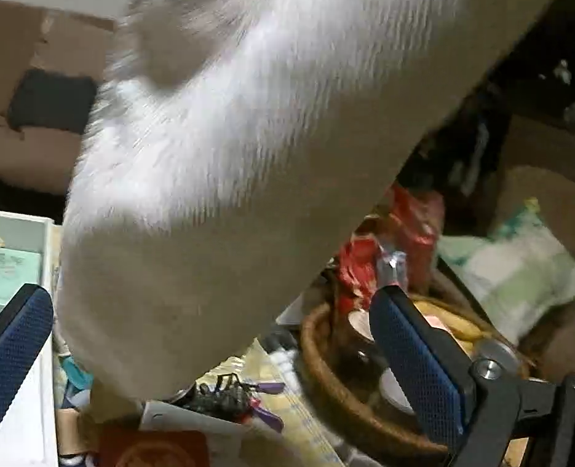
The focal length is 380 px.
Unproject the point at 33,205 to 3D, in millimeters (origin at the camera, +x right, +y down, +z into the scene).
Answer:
(-770, -67, 973)

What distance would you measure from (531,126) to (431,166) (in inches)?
45.43

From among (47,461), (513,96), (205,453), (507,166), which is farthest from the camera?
(513,96)

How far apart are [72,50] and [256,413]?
1.525 meters

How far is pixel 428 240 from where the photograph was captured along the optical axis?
721 mm

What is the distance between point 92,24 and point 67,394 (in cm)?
158.8

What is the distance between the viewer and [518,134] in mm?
1741

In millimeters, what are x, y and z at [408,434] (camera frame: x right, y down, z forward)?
(142, 222, 364)

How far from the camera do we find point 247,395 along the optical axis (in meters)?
0.400

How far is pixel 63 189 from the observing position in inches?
39.54

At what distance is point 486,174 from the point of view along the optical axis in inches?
112.14

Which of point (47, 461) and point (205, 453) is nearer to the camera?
point (47, 461)

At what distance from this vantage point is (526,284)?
40.72 inches

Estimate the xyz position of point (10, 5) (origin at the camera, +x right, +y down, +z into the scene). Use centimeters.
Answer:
(-117.2, -98.3, 109.7)

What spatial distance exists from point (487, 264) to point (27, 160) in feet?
4.825

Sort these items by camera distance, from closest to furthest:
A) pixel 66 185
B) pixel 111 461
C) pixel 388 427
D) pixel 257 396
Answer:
pixel 111 461
pixel 388 427
pixel 257 396
pixel 66 185

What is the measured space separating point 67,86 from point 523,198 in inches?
78.64

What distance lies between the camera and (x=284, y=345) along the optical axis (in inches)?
22.10

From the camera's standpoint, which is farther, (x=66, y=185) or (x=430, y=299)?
(x=66, y=185)

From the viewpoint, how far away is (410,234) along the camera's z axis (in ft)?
2.384

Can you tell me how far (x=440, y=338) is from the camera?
0.091 m

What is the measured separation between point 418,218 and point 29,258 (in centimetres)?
68.0
